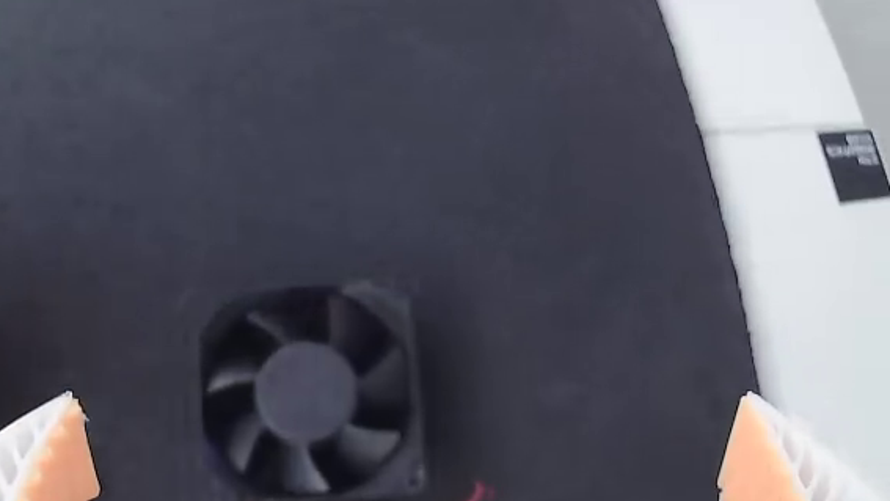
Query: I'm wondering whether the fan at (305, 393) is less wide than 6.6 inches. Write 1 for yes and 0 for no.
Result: 1
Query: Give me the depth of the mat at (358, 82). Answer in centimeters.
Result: 44.1 centimeters
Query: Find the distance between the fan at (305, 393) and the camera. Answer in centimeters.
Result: 35.9 centimeters
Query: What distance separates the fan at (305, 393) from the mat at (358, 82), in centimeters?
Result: 17.3 centimeters
